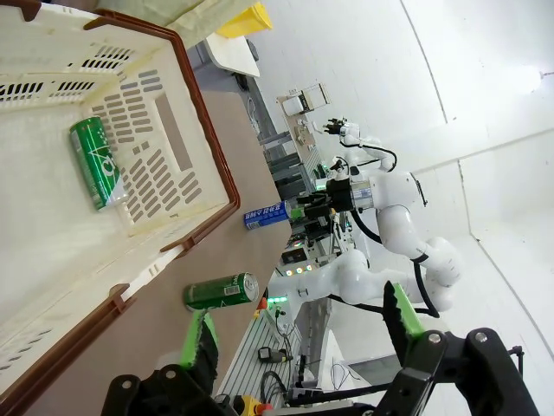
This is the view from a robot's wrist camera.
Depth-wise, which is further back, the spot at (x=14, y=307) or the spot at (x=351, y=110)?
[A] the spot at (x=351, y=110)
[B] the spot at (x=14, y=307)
A
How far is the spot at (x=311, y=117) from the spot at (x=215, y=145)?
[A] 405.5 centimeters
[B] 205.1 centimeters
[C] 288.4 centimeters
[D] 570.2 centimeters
A
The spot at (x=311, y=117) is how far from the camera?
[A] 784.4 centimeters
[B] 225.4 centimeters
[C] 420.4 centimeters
C
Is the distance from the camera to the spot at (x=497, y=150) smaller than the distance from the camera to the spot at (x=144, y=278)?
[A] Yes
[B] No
B
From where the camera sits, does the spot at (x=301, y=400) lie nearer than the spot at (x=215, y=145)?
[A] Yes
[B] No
B
